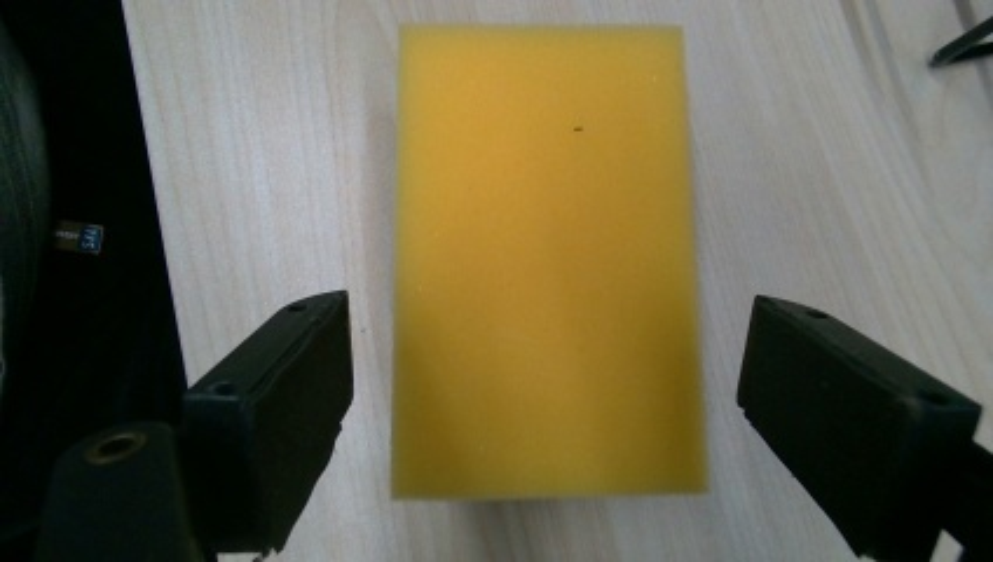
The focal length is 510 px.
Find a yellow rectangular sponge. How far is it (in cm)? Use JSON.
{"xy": [549, 403], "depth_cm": 10.9}
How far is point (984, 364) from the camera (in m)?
0.148
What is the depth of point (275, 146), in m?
0.152
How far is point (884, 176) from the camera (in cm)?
15.4
